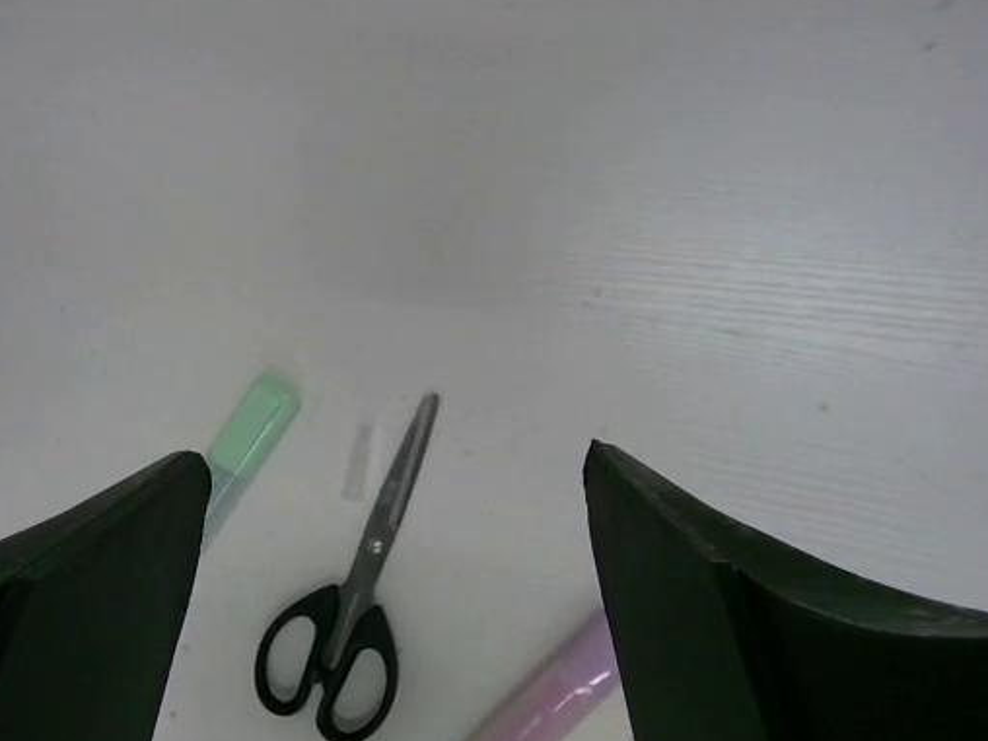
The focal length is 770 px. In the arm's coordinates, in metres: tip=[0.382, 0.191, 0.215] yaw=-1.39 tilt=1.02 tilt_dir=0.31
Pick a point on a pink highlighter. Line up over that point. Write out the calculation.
Pink highlighter: at (545, 712)
Where the gripper would land: (505, 464)
Error right in the picture ≈ 0.015 m
Error up in the picture ≈ -0.100 m
Picture right, in the arm's axes = (cos(yaw), sin(yaw)) = (cos(-1.39), sin(-1.39)) = (0.180, -0.984)
Picture up, in the arm's axes = (-sin(yaw), cos(yaw)) = (0.984, 0.180)
Move = error right × picture right + error up × picture up = 0.015 × (0.180, -0.984) + (-0.100) × (0.984, 0.180) = (-0.096, -0.033) m
New position = tip + move = (0.382, 0.191) + (-0.096, -0.033) = (0.286, 0.158) m
Length of the move = √((-0.096)² + (-0.033)²) = 0.102 m
Lined up to begin with (within 0.02 m)? 0.102 ≥ 0.02, so no
